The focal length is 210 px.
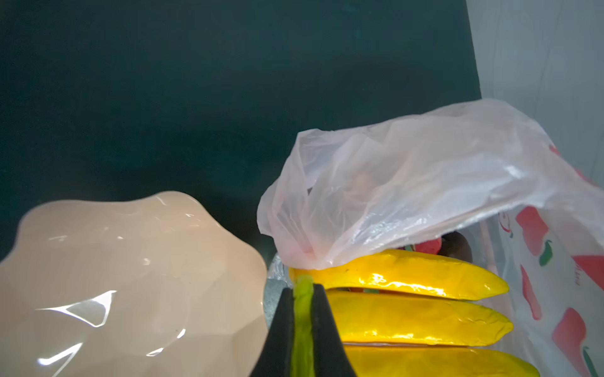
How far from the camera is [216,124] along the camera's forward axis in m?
0.272

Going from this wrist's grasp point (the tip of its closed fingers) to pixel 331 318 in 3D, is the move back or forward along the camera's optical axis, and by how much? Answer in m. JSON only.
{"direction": "back", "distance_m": 0.020}

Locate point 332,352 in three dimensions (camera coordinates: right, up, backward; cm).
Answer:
(1.0, -4.6, -6.1)

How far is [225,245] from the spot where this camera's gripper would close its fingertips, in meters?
0.166

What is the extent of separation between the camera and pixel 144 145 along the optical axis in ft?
0.806

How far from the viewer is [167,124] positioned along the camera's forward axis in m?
0.255

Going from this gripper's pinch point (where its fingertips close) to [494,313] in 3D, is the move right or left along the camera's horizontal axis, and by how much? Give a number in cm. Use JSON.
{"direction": "right", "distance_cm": 14.2}

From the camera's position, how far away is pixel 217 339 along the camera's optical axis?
0.235 meters

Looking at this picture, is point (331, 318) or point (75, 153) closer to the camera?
point (331, 318)

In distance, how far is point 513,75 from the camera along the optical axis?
437mm

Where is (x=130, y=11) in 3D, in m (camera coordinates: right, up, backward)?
(-0.205, 0.195, -0.254)

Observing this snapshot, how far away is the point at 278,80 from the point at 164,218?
222 millimetres

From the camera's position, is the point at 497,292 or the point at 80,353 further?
the point at 80,353

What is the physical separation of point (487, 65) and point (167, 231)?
2.199ft

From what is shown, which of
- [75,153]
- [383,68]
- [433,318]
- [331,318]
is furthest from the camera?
[383,68]

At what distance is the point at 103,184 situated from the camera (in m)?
0.230

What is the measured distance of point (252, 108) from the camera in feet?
0.945

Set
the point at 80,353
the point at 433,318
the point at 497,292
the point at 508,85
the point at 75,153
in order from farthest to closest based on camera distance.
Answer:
the point at 508,85 → the point at 75,153 → the point at 80,353 → the point at 497,292 → the point at 433,318

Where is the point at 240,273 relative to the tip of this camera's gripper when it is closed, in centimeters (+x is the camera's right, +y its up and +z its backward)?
(-6.5, -4.2, -13.8)

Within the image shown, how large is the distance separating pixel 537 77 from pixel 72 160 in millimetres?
746

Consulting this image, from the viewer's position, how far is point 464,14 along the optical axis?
0.452 m

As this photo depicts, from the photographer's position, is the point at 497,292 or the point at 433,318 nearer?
the point at 433,318

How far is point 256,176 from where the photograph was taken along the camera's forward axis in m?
0.283

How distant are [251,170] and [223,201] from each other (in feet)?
0.168

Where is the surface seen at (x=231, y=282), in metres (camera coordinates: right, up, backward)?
(-0.077, -0.103, -0.238)

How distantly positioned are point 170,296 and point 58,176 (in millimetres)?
165

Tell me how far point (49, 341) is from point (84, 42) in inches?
11.23
